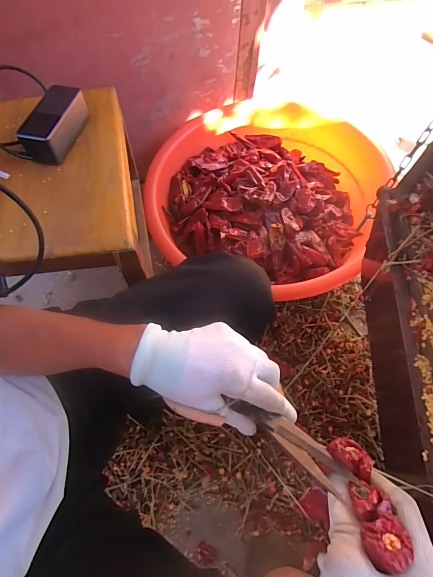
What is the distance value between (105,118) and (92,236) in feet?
0.787

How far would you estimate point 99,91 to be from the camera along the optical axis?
573mm

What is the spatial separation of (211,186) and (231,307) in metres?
0.498

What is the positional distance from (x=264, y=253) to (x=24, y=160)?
461 millimetres

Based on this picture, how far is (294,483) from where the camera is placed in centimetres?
65.1

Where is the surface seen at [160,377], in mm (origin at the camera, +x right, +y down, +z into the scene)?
(-50, 79, 281)

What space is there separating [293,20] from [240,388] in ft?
3.758

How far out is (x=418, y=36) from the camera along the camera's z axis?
133.5 centimetres

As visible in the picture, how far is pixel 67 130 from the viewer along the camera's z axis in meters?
0.493

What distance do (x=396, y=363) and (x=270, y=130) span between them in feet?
2.250

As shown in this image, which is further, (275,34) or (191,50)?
(275,34)

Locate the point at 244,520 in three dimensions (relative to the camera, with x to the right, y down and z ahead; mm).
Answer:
(59, 489, 665)

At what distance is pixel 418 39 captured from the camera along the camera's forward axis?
1.340 m

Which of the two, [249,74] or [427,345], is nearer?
[427,345]

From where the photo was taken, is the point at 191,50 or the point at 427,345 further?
the point at 191,50

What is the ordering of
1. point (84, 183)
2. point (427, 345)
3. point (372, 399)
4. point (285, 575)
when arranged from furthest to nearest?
point (372, 399) → point (285, 575) → point (84, 183) → point (427, 345)

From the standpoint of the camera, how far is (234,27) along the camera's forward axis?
74.5 centimetres

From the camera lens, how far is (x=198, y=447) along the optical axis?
2.158 feet

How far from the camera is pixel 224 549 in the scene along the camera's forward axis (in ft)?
2.092

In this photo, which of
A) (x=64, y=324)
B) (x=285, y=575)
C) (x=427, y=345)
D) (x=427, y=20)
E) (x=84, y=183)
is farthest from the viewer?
(x=427, y=20)

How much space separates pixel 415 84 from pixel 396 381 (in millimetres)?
1525

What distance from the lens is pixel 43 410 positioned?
365 millimetres

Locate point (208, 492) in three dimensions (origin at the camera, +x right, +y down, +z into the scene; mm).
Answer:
(-17, 435, 673)
